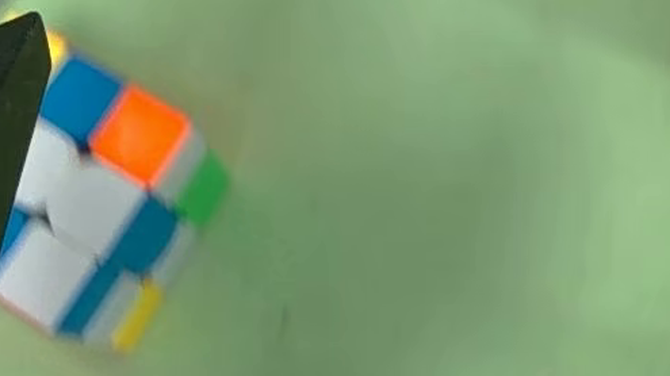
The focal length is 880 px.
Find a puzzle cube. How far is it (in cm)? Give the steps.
Pixel: (118, 192)
Edge pixels: (20, 313), (148, 93)
Size in the image = sqrt((148 - 20)**2 + (313 - 93)**2) = 255 px
Physical size ~ 5.6 cm
Distance from the camera = focal length * physical size / size in the image = 880 * 5.6 / 255 = 19.3 cm
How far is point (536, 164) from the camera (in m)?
0.250
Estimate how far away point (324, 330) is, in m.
0.236
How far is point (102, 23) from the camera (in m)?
0.279
